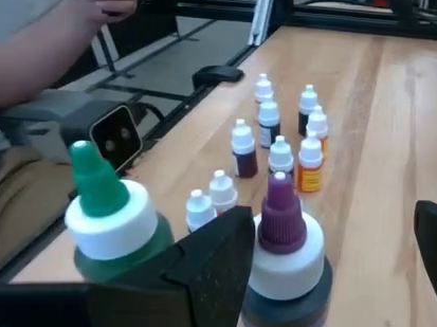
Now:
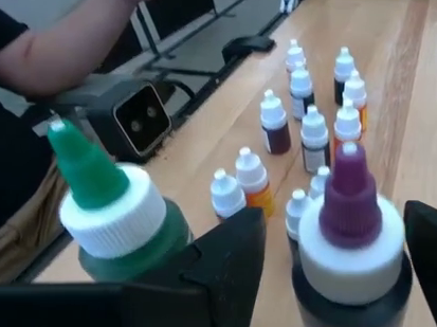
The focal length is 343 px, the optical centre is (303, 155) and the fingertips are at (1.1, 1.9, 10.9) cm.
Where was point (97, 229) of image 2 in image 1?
[98, 234]
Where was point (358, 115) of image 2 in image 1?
[320, 145]
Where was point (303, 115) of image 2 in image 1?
[270, 143]
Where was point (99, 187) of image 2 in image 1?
[105, 198]
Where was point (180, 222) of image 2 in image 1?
[168, 233]
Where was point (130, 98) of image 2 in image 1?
[105, 119]
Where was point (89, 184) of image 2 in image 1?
[97, 195]
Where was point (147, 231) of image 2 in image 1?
[141, 238]
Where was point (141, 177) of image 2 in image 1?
[140, 191]
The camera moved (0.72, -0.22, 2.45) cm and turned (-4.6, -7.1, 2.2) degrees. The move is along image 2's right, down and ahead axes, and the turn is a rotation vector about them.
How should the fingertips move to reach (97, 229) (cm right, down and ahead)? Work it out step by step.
Match in image 1: (98, 234)
Lens distortion: small
Corrected for the turn = (98, 234) rotated by (4.6, 7.1, -2.2) degrees = (157, 208)
Disparity in x = 157 − 97 = 60 px
Pixels from centre = 157 − 303 = -146 px
Depth = (focal length × move right − pixels from centre × move ahead) / disparity = (343 × 0.72 − (-146) × 2.45) / 60 = (246.96 − (-357.7)) / 60 = 604.66 / 60 = 10.1 cm
Right of the camera = (x − centre x) × depth / focal length = (97 − 303) × 10.1 / 343 = -6.1 cm
Down from the camera = (y − centre y) × depth / focal length = (229 − 155) × 10.1 / 343 = 2.2 cm
Offset = (right, down, depth) − fingertips = (-6.1, 2.2, 10.1) − (1.1, 1.9, 10.9) = (-7.2, 0.3, -0.8) cm
Between the fingers? no
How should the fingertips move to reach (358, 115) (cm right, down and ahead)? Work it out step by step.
Match in image 1: (320, 145)
Lens distortion: small
Corrected for the turn = (320, 145) rotated by (4.6, 7.1, -2.2) degrees = (362, 115)
Disparity in x = 362 − 358 = 4 px, too small to triangulate
Estimated depth ≈ 21.7 cm
Right of the camera = (x − centre x) × depth / focal length = (358 − 303) × 21.7 / 343 = 3.5 cm
Down from the camera = (y − centre y) × depth / focal length = (115 − 155) × 21.7 / 343 = -2.5 cm
Offset = (right, down, depth) − fingertips = (3.5, -2.5, 21.7) − (1.1, 1.9, 10.9) = (2.4, -4.4, 10.8) cm
Between the fingers? no
